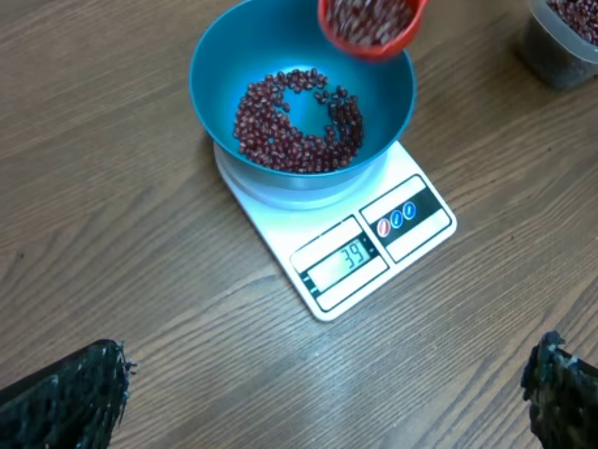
Say which of the bowl at <262, 39> and the display at <349, 257> is closer to the gripper's fingertips.

The display is nearest.

